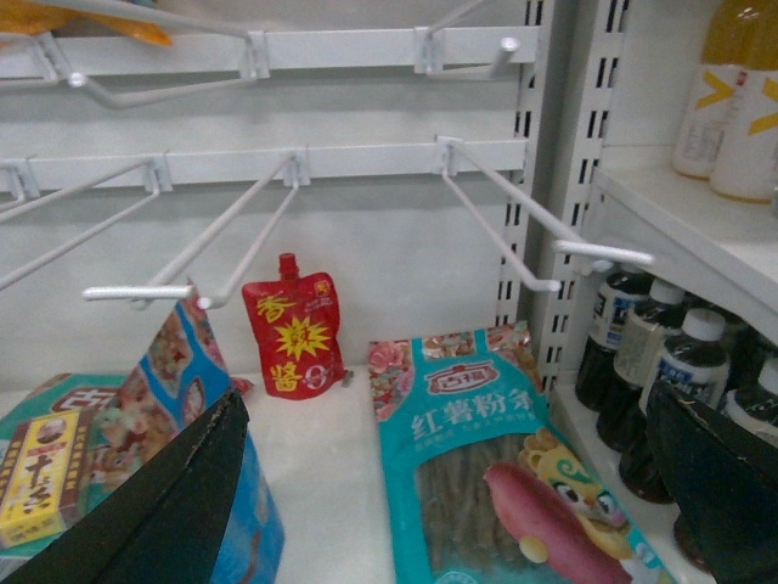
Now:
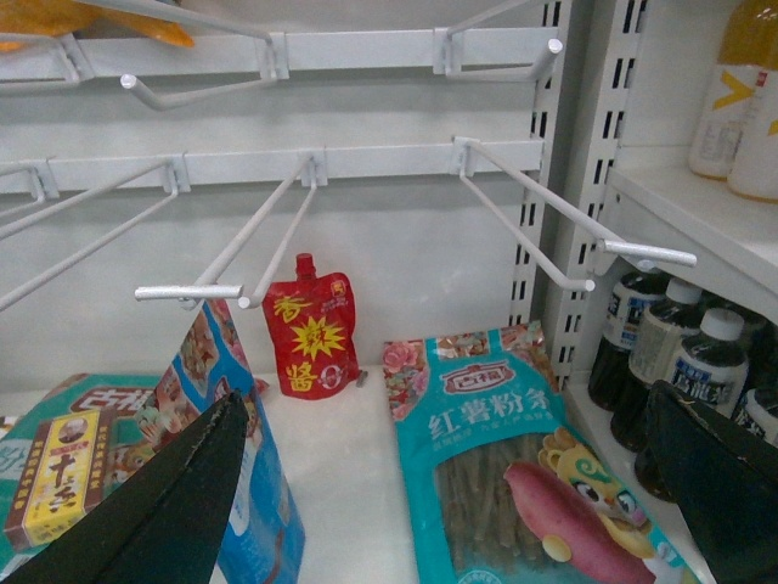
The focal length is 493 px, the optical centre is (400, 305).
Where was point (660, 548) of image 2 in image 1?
[638, 549]
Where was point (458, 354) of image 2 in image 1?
[444, 354]
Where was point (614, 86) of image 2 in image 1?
[598, 86]
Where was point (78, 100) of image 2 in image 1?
[58, 98]
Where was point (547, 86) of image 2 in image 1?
[531, 86]
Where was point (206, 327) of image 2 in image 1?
[178, 327]
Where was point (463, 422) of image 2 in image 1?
[446, 423]
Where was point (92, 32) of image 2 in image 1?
[71, 30]
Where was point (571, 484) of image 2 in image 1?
[551, 485]
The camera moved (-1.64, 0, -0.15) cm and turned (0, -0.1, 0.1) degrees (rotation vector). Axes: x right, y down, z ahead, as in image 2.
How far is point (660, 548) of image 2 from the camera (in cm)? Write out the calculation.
Match in image 1: (638, 549)
Lens distortion: small
Corrected for the turn = (638, 549) rotated by (0, 0.1, -0.1) degrees = (639, 549)
Shift in x = 639 - 660 = -21 px
Pixels from centre = 639 - 400 = 239 px
Depth = (focal length * move right - pixels from centre * move ahead) / shift = (493 * (-1.64) - 239 * (-0.15)) / (-21) = (-808.52 - (-35.85)) / (-21) = -772.67 / (-21) = 36.8 cm
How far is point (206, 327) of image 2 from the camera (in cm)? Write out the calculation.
Match in image 1: (178, 327)
Lens distortion: small
Corrected for the turn = (178, 327) rotated by (0, 0.1, -0.1) degrees = (179, 327)
Shift in x = 179 - 206 = -27 px
Pixels from centre = 179 - 400 = -221 px
Depth = (focal length * move right - pixels from centre * move ahead) / shift = (493 * (-1.64) - (-221) * (-0.15)) / (-27) = (-808.52 - 33.15) / (-27) = -841.67 / (-27) = 31.2 cm
